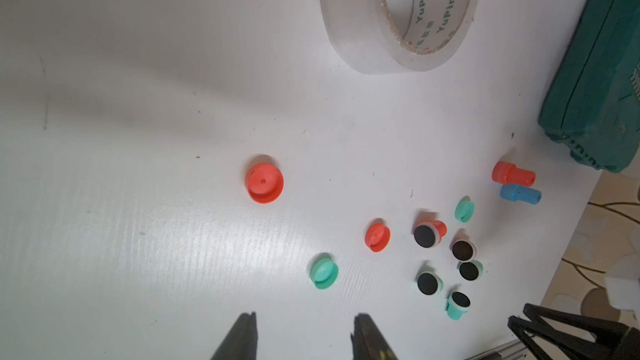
Aligning the claw with the small red plastic cap at x=265, y=179 in the tool frame takes 29 millimeters left and 10 millimeters up.
Aligning the claw with the green case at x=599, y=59 in the tool frame takes 348 millimeters right and 77 millimeters up.
Aligning the claw with the tape roll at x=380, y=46 in the tool frame takes 44 millimeters right and 88 millimeters up.
